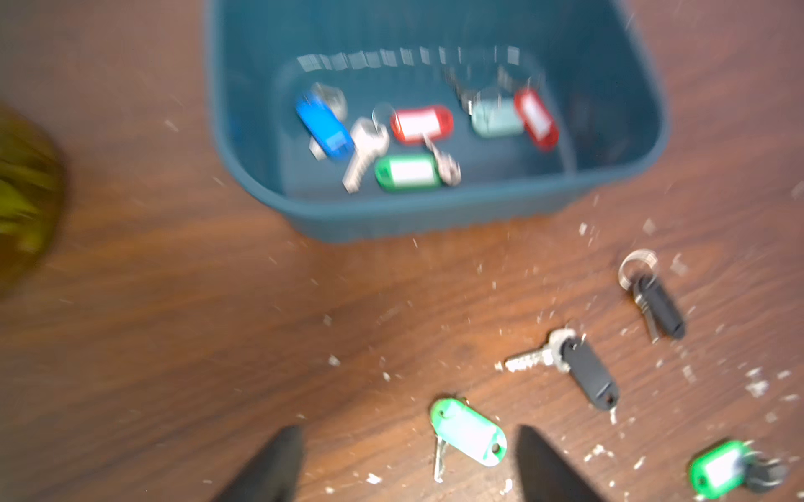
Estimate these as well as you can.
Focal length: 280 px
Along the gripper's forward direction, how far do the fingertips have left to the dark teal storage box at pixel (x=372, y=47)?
about 21.0 centimetres
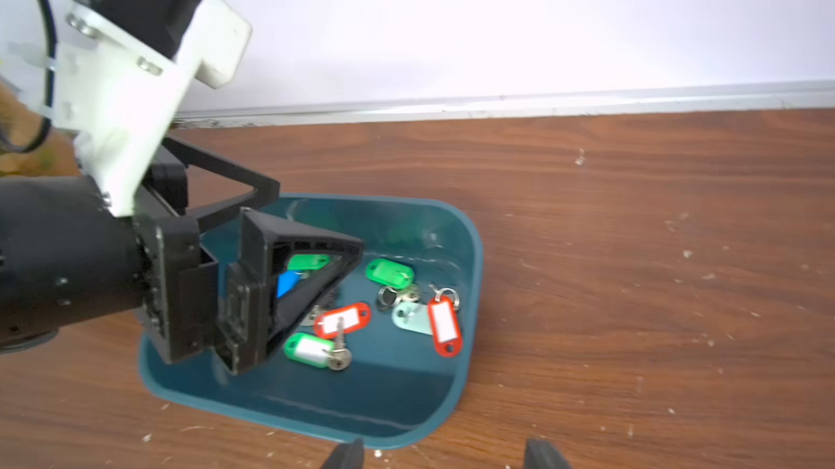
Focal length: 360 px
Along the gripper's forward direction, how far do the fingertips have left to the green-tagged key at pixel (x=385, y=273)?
about 22.6 centimetres
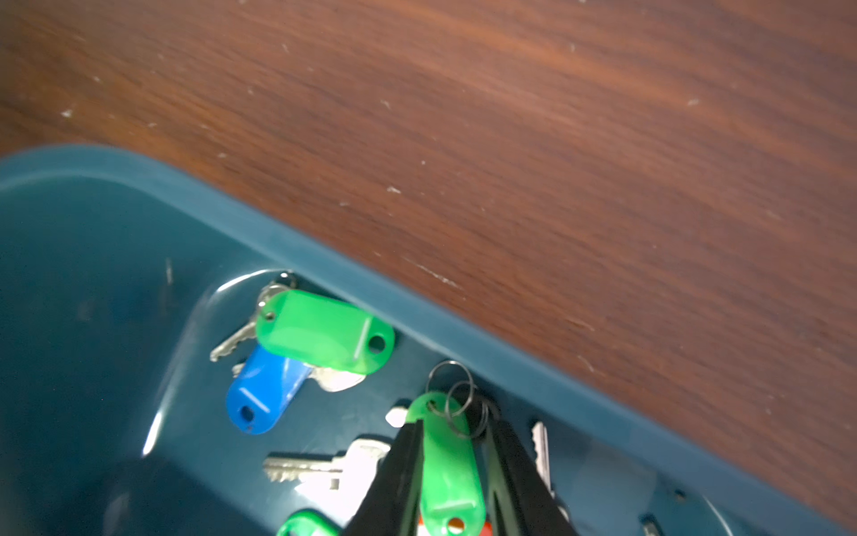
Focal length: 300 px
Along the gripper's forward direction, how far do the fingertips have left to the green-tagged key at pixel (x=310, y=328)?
about 2.7 centimetres
